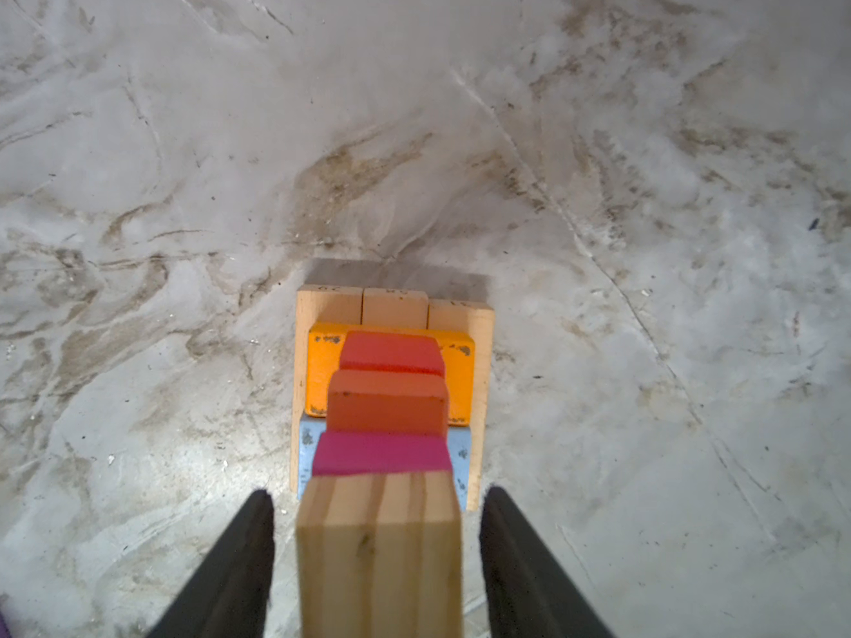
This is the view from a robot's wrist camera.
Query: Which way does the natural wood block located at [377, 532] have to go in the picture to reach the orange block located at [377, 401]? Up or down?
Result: Up
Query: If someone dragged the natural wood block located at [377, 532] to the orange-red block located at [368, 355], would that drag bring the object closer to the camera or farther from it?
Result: Farther
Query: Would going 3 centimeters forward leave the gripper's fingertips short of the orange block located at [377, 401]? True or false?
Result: False
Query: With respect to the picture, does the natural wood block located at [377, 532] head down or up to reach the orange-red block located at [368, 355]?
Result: Up
